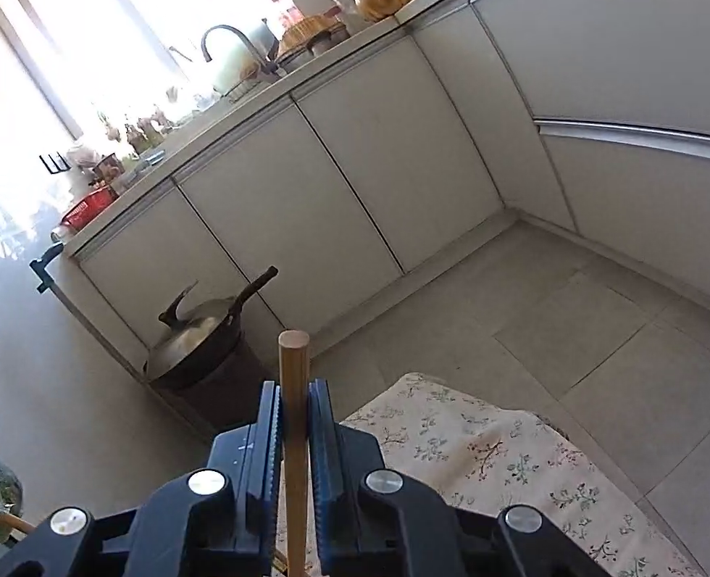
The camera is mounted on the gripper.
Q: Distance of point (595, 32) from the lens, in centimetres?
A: 54.4 centimetres
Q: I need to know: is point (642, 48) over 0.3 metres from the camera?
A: yes
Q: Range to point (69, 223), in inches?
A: 46.3 inches
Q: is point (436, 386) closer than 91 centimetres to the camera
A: yes
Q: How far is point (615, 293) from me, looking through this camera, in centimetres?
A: 92.8 centimetres
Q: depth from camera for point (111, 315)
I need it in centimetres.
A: 120.2 centimetres
